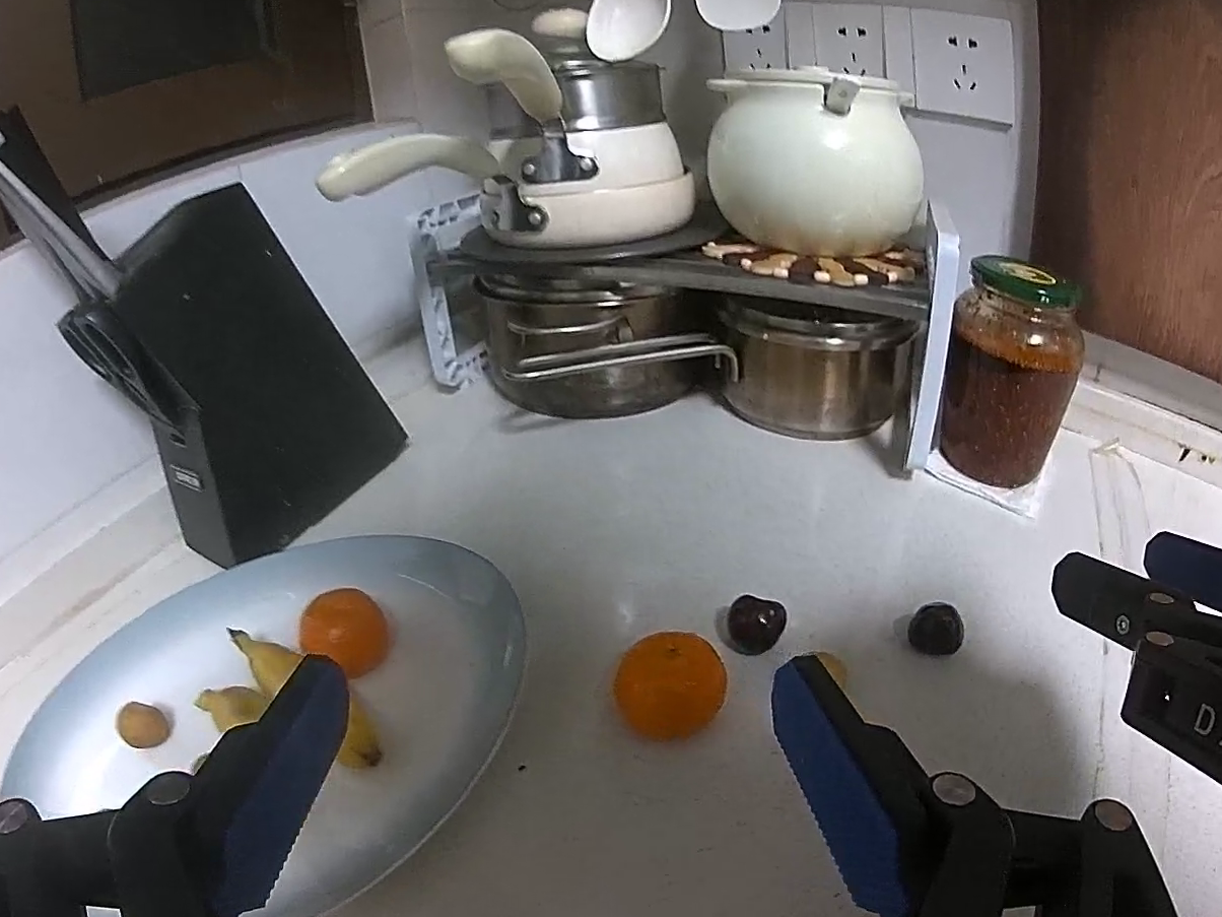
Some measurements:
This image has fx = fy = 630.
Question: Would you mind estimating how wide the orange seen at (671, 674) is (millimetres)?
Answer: Maybe 47 mm.

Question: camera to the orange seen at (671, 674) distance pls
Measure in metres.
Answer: The orange seen at (671, 674) sits about 0.241 m away.

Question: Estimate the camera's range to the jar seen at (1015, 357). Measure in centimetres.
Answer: I'd say 30.4 cm.

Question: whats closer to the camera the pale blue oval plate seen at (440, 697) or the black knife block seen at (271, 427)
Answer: That would be the pale blue oval plate.

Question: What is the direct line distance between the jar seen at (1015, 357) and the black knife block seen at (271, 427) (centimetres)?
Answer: Roughly 46.6 cm.

